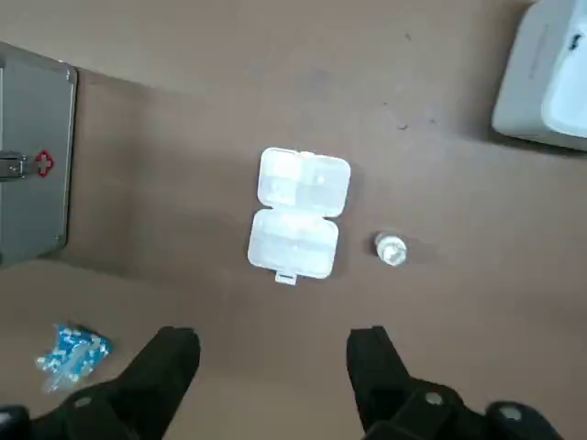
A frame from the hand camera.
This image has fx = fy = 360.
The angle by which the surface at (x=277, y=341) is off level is 0 degrees.
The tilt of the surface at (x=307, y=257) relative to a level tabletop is 13 degrees.
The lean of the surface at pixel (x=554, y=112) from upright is 89 degrees.
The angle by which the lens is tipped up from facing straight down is 12 degrees.
